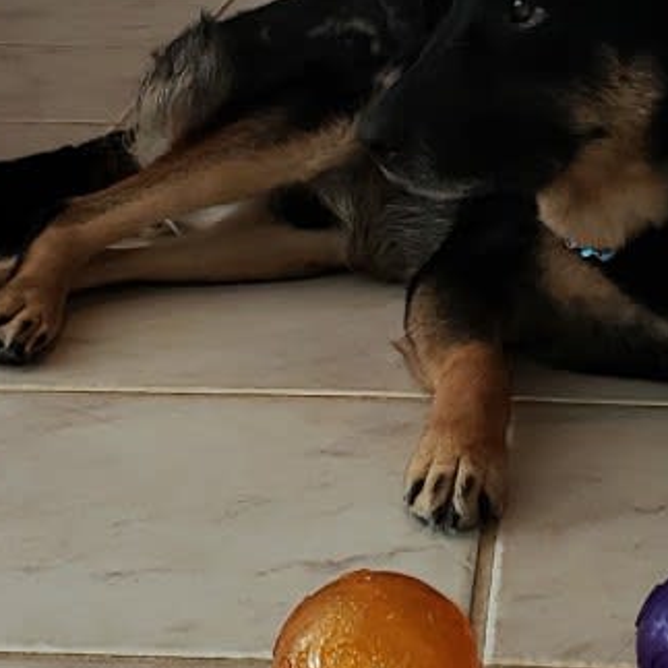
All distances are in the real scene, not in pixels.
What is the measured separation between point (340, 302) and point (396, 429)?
1.19 ft

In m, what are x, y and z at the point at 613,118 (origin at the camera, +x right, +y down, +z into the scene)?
(0.21, -0.16, 1.64)

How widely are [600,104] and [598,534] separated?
0.32 m

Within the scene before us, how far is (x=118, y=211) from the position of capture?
2084mm

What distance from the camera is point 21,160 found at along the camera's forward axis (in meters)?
2.28

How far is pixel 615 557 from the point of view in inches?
59.9

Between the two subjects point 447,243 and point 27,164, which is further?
point 27,164

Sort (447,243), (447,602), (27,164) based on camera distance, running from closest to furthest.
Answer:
1. (447,602)
2. (447,243)
3. (27,164)

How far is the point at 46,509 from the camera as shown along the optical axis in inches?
63.6

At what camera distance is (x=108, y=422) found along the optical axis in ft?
5.87

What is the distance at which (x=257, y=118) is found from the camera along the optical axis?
6.92ft

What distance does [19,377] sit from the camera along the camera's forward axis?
74.8 inches

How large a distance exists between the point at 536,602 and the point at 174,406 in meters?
0.48

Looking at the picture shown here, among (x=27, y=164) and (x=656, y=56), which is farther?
(x=27, y=164)

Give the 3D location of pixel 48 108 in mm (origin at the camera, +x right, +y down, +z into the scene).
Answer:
(-362, -287, 2792)

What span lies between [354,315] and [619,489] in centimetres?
50

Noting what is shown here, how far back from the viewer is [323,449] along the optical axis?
173 centimetres

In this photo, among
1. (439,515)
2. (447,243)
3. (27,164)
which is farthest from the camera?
(27,164)

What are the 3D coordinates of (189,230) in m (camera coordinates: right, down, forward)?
(-0.15, -0.10, 2.22)

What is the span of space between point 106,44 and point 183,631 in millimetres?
1853

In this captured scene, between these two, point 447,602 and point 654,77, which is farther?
point 654,77

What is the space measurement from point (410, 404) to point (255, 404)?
128 mm

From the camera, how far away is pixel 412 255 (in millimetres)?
2129
